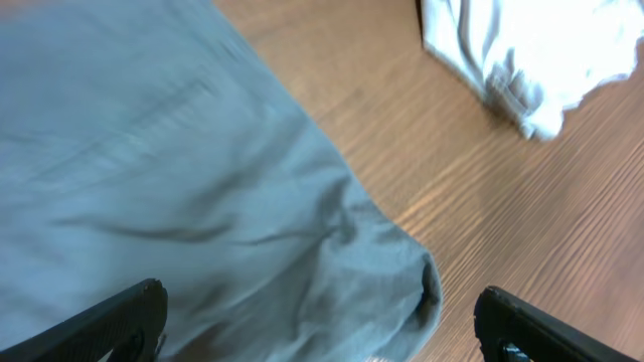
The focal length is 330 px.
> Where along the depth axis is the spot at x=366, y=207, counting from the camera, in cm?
Approx. 24.4 cm.
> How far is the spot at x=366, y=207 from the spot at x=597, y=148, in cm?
Approx. 38.7 cm.
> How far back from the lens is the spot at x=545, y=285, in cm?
Approx. 37.6 cm.
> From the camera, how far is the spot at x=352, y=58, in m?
Approx. 0.309 m.
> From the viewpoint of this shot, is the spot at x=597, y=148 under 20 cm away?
No.
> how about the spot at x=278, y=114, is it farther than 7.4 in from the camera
Yes.
